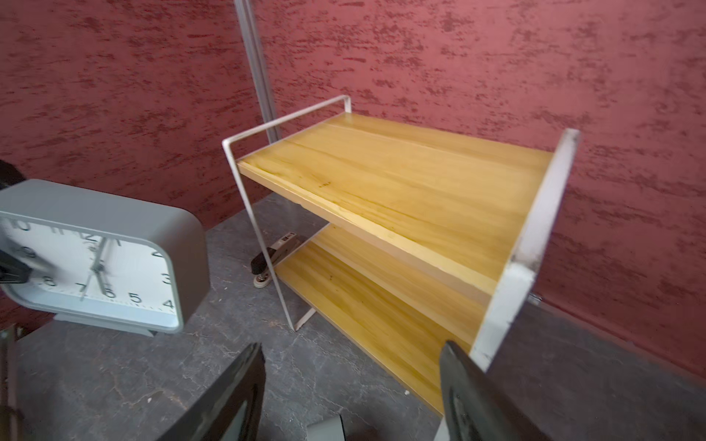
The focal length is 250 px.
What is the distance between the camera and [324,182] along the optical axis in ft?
0.78

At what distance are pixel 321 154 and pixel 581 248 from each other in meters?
0.47

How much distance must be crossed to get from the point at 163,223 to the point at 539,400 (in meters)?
0.53

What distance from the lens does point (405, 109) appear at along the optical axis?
0.51 meters

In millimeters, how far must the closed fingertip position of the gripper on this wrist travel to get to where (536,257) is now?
100

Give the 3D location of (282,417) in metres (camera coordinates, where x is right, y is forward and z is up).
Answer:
(-0.102, 0.380, -0.289)

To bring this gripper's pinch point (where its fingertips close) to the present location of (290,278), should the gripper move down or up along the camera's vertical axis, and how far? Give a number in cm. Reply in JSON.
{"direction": "down", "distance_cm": 3.8}

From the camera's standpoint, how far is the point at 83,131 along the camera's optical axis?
52.1 cm

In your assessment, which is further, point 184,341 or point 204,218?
point 204,218

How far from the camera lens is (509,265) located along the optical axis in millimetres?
120

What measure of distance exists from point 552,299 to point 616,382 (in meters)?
0.15

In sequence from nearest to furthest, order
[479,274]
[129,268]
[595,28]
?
[479,274] → [129,268] → [595,28]

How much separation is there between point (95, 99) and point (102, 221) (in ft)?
1.80

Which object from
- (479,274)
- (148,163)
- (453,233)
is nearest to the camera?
(479,274)

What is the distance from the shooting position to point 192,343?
477 millimetres

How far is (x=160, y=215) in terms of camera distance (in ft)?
0.62

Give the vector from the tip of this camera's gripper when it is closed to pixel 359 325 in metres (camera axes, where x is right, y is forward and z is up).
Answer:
(0.013, 0.216, -0.077)

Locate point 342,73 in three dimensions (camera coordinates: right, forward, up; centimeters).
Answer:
(-1.5, 57.0, 30.6)

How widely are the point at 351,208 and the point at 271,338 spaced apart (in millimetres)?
385

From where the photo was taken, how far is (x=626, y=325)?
43.9 centimetres

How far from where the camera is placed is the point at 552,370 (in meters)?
0.40

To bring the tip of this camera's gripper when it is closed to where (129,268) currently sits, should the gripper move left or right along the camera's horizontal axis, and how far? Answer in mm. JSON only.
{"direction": "left", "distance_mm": 177}

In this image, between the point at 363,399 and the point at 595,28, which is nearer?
the point at 595,28

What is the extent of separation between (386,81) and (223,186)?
0.58 metres

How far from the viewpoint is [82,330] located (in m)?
0.51

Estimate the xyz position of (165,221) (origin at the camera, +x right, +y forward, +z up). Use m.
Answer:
(-0.137, 0.185, -0.004)

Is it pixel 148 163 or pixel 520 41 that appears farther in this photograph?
pixel 148 163
